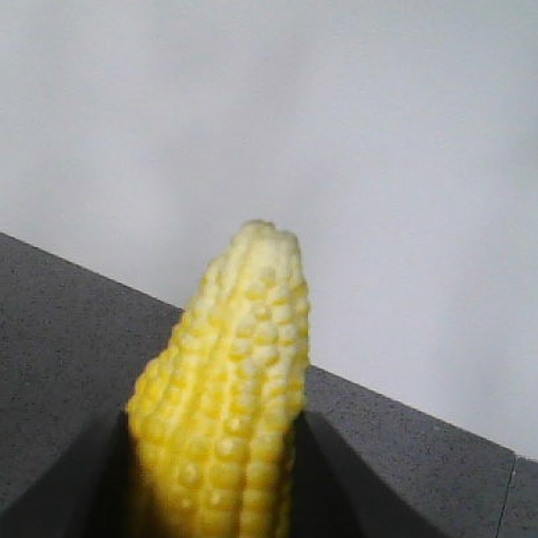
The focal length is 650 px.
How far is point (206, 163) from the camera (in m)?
0.52
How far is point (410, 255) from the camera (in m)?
0.47
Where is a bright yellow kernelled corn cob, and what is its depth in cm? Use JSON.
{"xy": [216, 403], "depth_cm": 10.2}
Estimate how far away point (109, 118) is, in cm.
54.2
